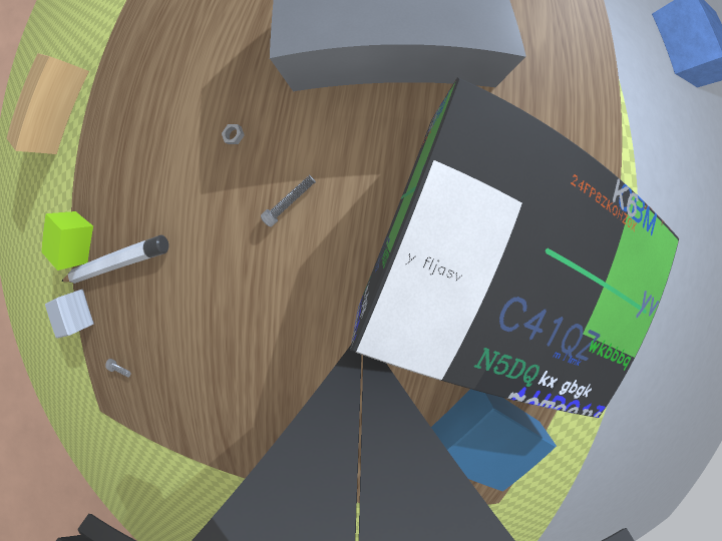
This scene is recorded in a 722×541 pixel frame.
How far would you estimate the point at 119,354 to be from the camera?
159 millimetres

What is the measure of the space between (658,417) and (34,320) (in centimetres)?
251.3

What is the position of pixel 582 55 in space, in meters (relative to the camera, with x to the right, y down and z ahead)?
(0.135, -0.131, 0.107)

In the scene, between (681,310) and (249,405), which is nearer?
(249,405)

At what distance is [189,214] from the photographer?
0.450ft

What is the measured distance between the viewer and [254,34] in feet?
0.382

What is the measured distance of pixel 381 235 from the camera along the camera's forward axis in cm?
13.5

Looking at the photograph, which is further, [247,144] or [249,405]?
[249,405]

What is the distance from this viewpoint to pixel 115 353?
0.522ft

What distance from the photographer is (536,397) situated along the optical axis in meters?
0.094

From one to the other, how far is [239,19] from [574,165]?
0.184 m

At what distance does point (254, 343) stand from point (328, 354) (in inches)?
1.63

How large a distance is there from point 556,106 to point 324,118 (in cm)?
12.5

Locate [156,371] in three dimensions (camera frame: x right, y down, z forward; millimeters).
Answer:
(-140, 69, 158)

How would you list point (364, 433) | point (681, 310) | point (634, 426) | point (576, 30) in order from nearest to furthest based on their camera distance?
point (364, 433) < point (576, 30) < point (681, 310) < point (634, 426)

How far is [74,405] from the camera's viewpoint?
18.5 centimetres

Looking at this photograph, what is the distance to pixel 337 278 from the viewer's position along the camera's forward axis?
14.0 cm
